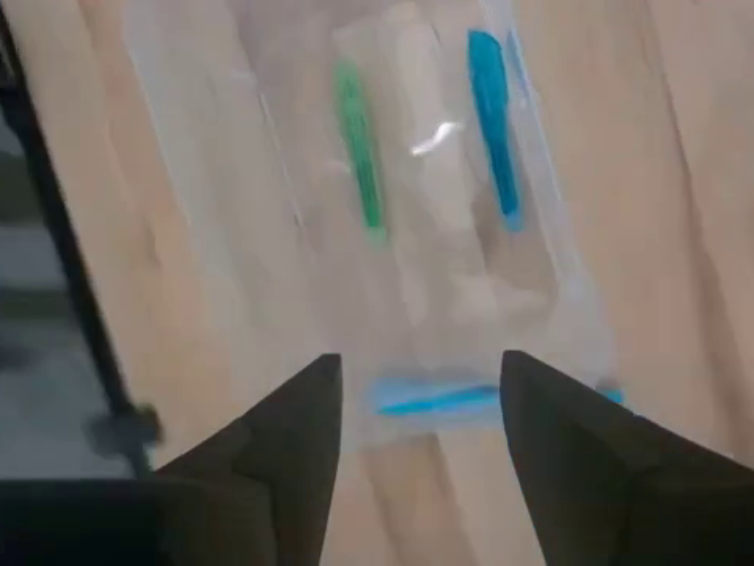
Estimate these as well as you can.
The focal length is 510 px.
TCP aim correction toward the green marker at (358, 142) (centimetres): left: 2.0, up: 3.4
